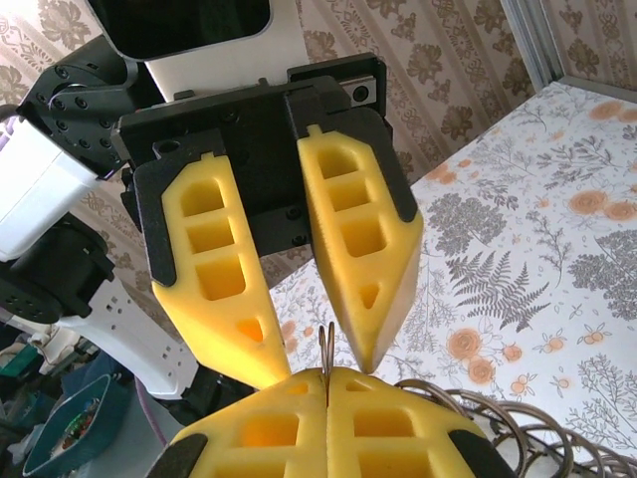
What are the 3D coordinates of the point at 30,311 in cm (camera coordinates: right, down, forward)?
(-28.6, 7.1, 37.8)

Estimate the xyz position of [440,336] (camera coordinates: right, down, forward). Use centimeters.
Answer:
(15.2, 12.4, 49.4)

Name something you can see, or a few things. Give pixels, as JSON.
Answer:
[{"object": "thin double-wire keyring", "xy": [326, 344]}]

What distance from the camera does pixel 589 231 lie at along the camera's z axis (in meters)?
0.460

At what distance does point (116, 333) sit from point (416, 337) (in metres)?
0.368

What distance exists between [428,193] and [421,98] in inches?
7.33

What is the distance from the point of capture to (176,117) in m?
0.121

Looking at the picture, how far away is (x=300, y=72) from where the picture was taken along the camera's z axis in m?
0.136

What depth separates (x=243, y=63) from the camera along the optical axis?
13.2 centimetres

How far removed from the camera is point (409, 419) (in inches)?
2.75

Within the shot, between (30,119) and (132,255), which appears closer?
(30,119)

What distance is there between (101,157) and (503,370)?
0.424 metres

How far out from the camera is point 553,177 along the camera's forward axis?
0.545 m

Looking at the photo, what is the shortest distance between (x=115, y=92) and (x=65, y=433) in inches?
40.81

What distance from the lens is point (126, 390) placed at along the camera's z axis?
886 mm

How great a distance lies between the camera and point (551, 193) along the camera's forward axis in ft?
1.739

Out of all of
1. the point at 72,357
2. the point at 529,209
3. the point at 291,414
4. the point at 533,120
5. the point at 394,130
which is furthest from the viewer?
the point at 72,357

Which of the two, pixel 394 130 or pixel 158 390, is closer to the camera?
pixel 158 390
